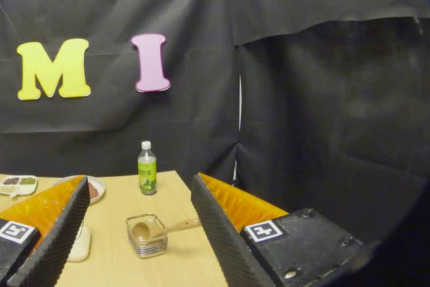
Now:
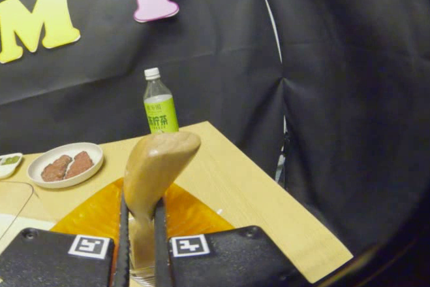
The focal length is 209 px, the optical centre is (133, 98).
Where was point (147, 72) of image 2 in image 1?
[143, 143]
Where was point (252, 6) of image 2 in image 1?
[227, 85]
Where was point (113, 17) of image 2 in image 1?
[119, 83]
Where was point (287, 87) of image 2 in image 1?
[239, 149]
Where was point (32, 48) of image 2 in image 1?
[49, 94]
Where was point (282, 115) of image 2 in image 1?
[233, 168]
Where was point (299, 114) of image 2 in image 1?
[246, 169]
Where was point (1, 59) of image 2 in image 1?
[20, 96]
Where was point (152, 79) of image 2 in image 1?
[146, 149]
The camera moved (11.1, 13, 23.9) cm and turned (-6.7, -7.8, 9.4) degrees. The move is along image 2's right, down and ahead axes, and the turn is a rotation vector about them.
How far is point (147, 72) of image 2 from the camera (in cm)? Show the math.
Match in image 1: (143, 143)
Lens distortion: too large to triangulate
Estimated depth: about 40.2 cm
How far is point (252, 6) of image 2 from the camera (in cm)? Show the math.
Match in image 1: (227, 85)
Lens distortion: too large to triangulate
Estimated depth: about 61.5 cm
